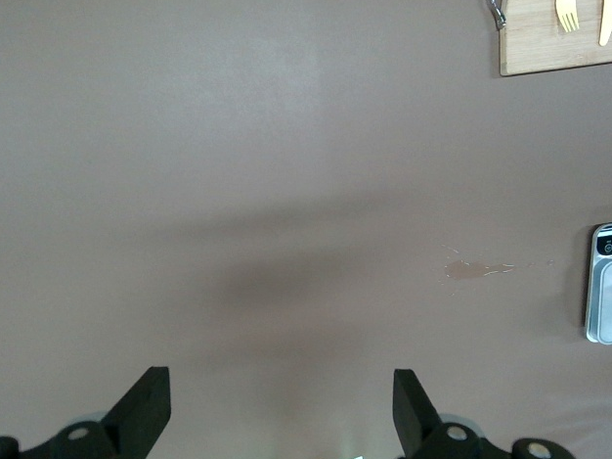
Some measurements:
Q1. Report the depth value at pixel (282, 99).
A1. Maybe 506 mm.

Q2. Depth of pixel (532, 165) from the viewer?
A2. About 559 mm.

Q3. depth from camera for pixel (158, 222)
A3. 530 mm, roughly.

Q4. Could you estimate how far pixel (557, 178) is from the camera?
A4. It's about 568 mm away.

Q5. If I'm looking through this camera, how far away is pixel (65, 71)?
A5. The camera is 474 mm from pixel (65, 71).

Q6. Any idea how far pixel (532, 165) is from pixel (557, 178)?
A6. Roughly 48 mm in a straight line.

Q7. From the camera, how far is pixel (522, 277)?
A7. Close to 603 mm.

